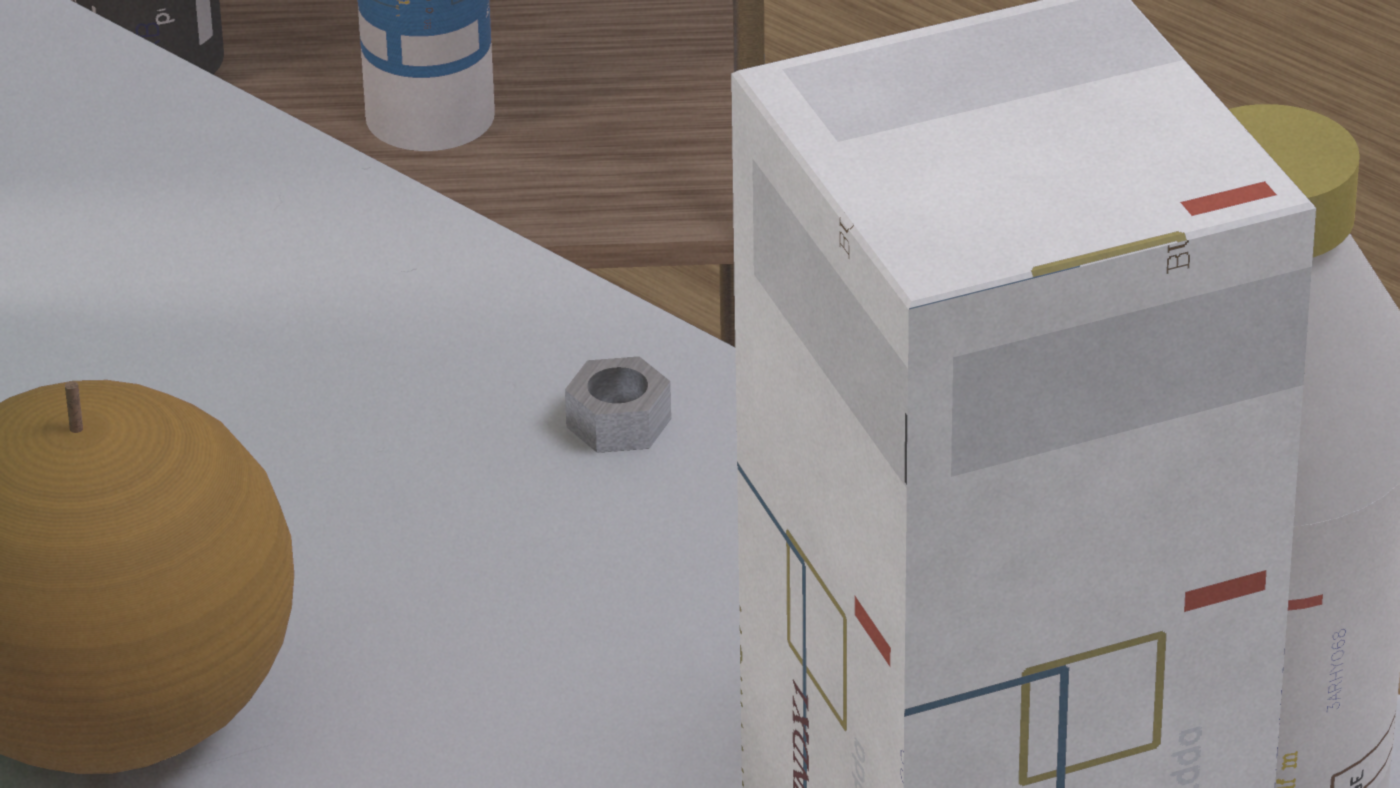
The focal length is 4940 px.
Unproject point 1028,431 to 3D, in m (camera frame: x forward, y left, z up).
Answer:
(0.741, -0.049, -0.006)

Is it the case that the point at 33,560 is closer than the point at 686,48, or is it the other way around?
the point at 33,560

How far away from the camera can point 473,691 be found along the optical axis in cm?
96.9

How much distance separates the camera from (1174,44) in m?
2.906

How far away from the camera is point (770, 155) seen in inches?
30.00

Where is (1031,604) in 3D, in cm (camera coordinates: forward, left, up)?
(76.2, -5.1, -3.3)

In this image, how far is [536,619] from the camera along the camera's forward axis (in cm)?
98.7

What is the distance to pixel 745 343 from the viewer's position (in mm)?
796

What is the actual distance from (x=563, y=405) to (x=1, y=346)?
0.124m

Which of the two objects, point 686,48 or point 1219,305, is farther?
point 686,48

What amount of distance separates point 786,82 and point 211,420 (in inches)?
8.31

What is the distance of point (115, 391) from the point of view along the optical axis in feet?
3.068

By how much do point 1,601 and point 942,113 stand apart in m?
0.237

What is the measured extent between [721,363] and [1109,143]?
1.019 ft

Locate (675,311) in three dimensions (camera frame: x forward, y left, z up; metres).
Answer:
(2.698, 0.013, 0.045)

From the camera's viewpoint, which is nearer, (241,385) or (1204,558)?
(1204,558)

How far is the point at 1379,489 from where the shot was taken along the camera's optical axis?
2.854 ft

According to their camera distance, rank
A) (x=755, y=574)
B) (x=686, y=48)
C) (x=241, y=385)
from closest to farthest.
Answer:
1. (x=755, y=574)
2. (x=241, y=385)
3. (x=686, y=48)

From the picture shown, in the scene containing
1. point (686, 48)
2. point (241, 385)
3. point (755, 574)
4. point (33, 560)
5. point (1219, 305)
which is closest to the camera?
point (1219, 305)

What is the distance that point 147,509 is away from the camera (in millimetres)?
912

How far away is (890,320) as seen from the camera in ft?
2.387

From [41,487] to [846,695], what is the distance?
0.192 m

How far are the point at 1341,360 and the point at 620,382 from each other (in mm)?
223
